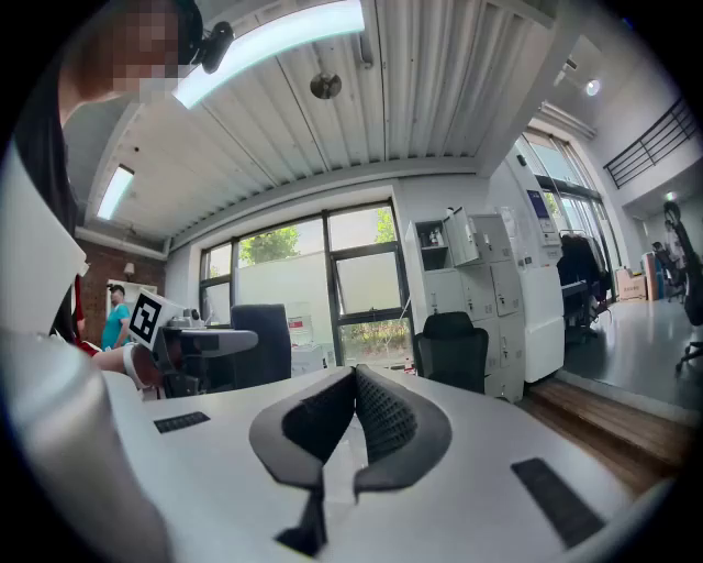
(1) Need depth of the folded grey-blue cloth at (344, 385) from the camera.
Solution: Folded grey-blue cloth not found
